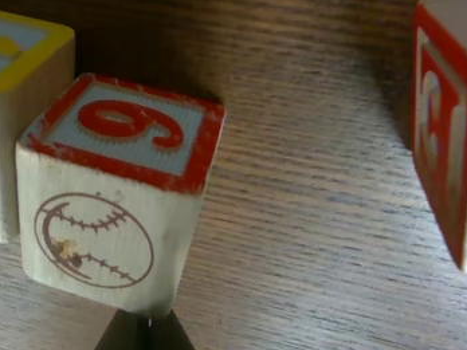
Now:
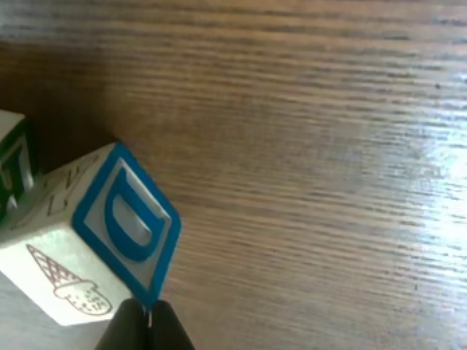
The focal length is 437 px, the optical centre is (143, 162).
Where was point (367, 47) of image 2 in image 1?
out of view
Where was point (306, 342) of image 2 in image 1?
out of view
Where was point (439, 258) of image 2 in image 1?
out of view
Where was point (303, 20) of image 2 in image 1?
out of view
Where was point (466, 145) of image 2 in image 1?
out of view
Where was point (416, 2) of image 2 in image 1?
out of view
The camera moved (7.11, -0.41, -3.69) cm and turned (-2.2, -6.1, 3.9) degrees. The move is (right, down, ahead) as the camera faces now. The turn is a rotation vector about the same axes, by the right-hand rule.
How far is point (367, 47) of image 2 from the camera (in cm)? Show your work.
Same point in image 1: out of view, so can't triangulate
Depth by eye ≈ 7.7 cm
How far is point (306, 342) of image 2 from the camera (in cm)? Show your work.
Same point in image 1: out of view, so can't triangulate
Depth by eye ≈ 13.3 cm
